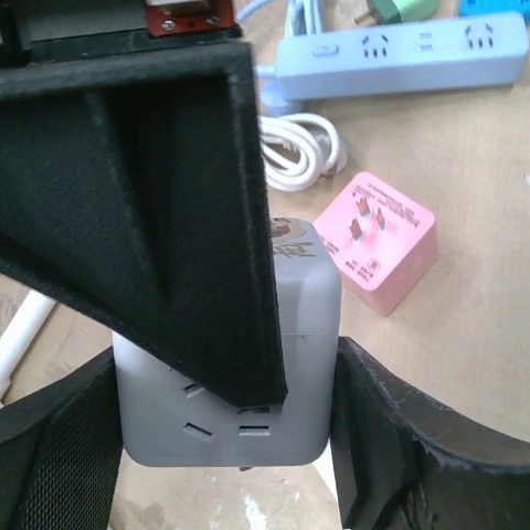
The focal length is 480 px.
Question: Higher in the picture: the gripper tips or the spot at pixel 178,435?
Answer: The gripper tips are higher in the picture.

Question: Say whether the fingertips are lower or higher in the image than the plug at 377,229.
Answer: In the image, the fingertips appear lower than the plug at 377,229.

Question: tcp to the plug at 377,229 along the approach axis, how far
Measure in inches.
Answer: Roughly 5.0 inches ahead of the tips.

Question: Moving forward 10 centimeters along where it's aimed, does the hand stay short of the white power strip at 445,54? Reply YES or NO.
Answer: YES

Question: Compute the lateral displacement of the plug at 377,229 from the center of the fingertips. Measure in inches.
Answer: 3.0 inches to the right, roughly.

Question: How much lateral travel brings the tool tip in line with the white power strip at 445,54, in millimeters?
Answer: Around 135 millimeters to the right.

